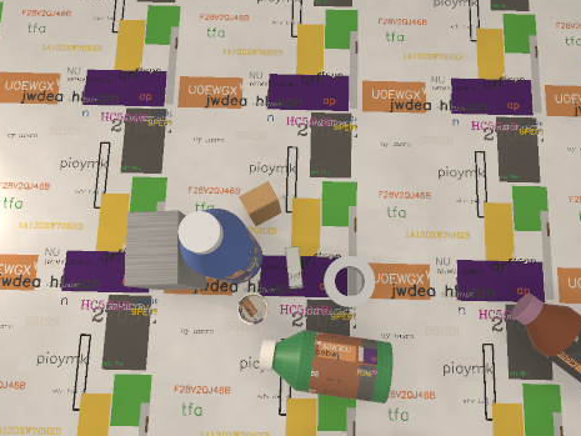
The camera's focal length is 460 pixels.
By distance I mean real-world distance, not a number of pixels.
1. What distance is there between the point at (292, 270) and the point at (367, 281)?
86 mm.
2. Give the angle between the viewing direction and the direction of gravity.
11 degrees.
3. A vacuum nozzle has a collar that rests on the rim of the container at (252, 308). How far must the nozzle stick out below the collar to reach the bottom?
19 mm.
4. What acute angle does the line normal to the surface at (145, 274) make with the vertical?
0 degrees.
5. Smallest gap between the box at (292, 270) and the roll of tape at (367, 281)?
23 mm.
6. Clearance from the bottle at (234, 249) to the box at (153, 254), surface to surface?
4 mm.
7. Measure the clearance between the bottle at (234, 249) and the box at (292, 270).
27 mm.
